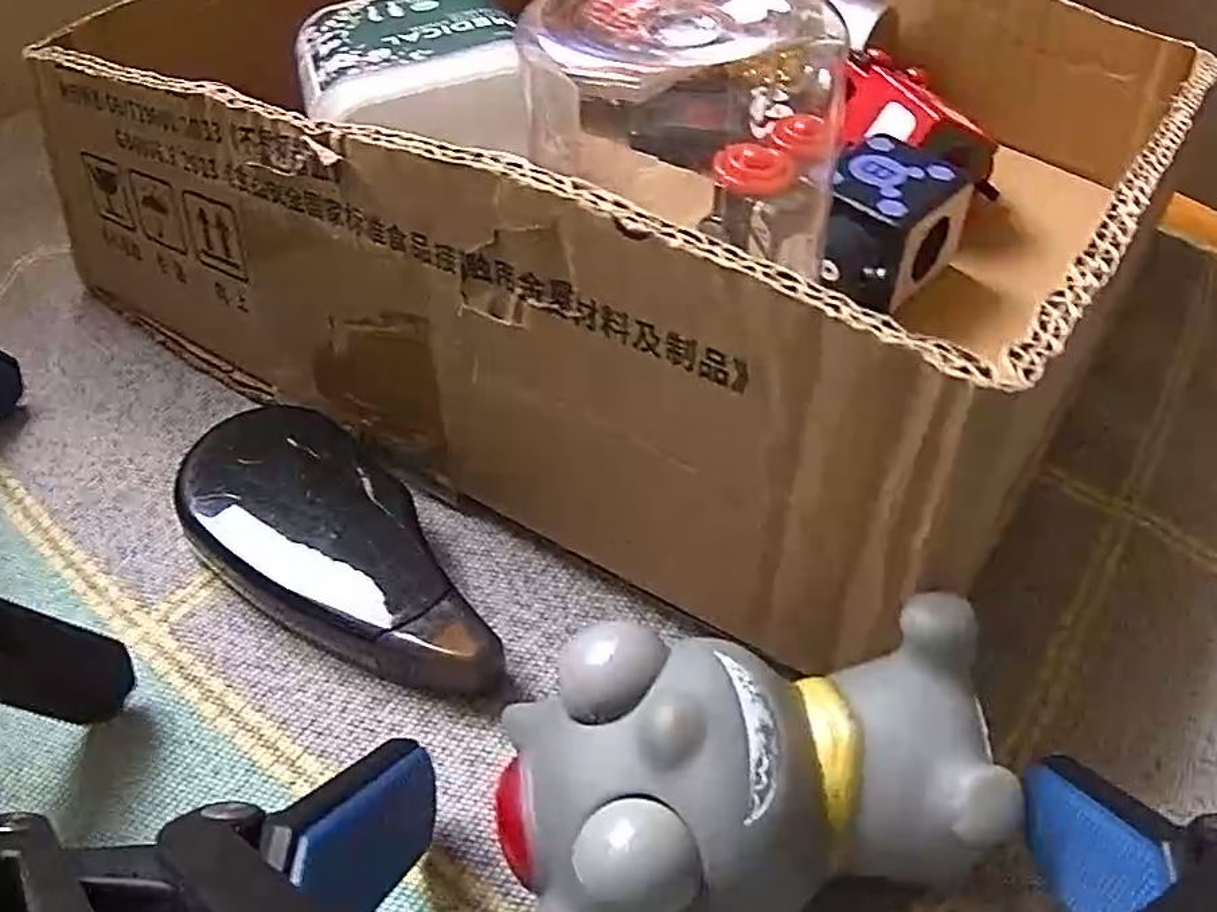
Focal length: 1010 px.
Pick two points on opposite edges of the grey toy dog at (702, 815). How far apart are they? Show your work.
True span ≈ 6.8 cm
Endpoints: (497, 834), (1020, 788)
Span in the image = √((1020 - 497)² + (834 - 788)²) = 525 px
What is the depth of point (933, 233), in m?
0.222
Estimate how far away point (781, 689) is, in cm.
12.5
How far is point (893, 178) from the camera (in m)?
0.220
